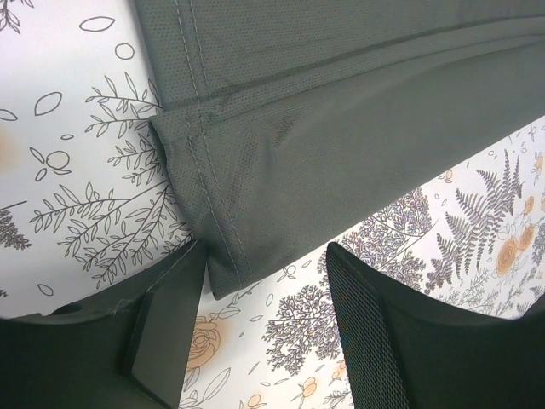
Could you work out how far sideways the hand must move to line up with the grey cloth located at (311, 111)? In cm, please.
Answer:
right 2.3 centimetres
What distance along the pointing axis separates the jaws from the grey cloth located at (311, 111)? In cm, please.
Answer:
6.0 centimetres
